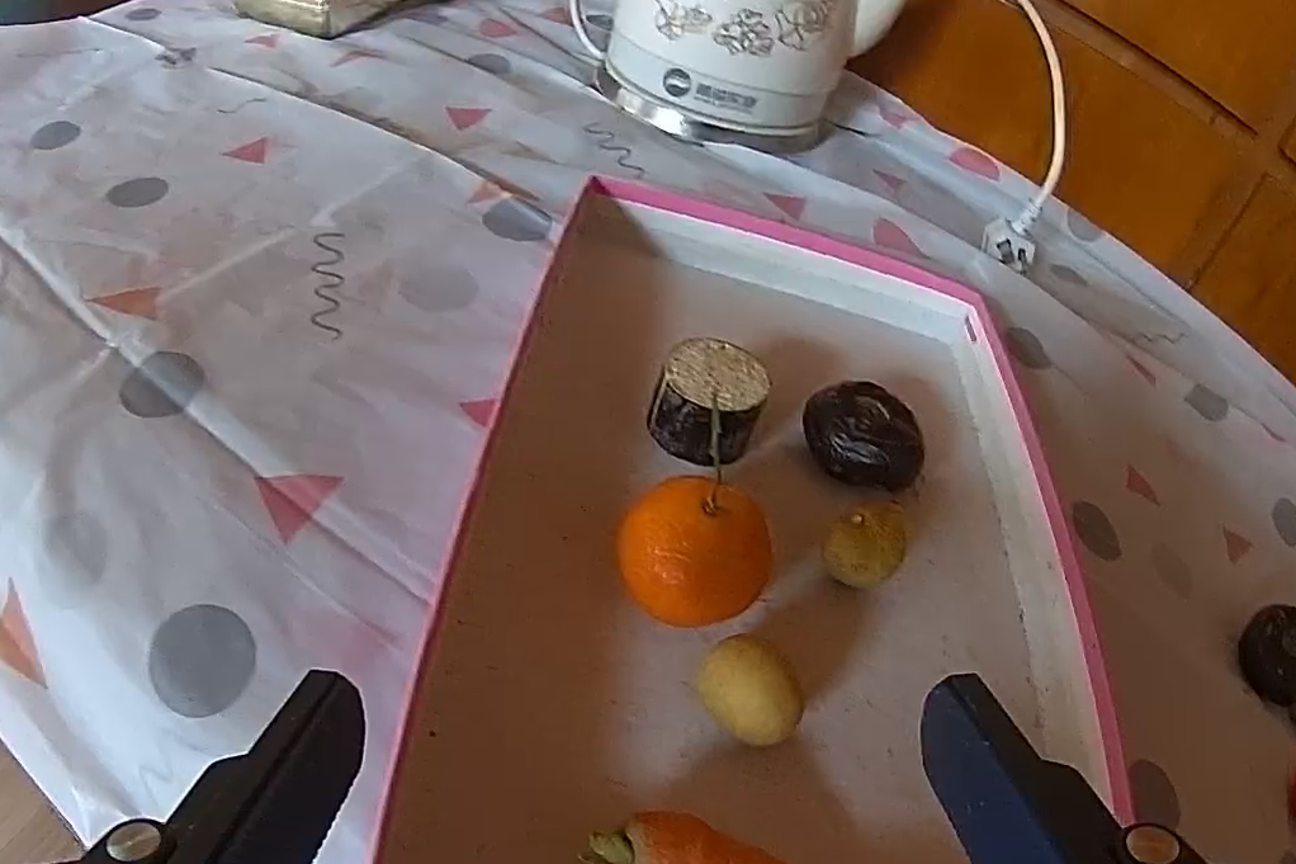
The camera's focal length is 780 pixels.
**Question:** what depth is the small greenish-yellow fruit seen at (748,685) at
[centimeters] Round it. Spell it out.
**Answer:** Eighteen centimetres

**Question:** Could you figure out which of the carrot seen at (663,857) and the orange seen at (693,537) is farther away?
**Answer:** The orange

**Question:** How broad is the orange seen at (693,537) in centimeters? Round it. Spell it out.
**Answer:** Four centimetres

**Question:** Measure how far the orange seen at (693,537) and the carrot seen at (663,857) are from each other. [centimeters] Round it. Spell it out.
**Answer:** Eight centimetres

